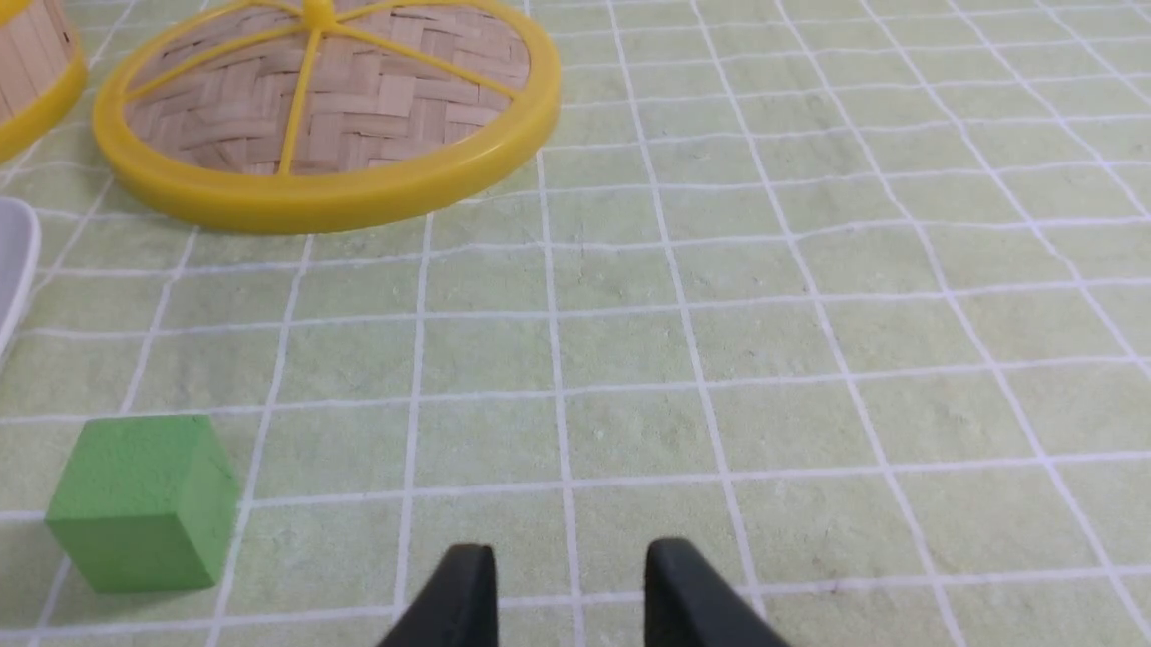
Operator: Measure the width of the small green cube seen at (143, 501) from the image.
[a] 10.0 centimeters
[b] 19.3 centimeters
[c] 37.2 centimeters
[d] 5.2 centimeters
Robot: d
Operator: distance from camera to the small green cube seen at (143, 501)?
[a] 22.9 centimeters
[b] 62.1 centimeters
[c] 37.7 centimeters
[d] 13.9 centimeters
Robot: a
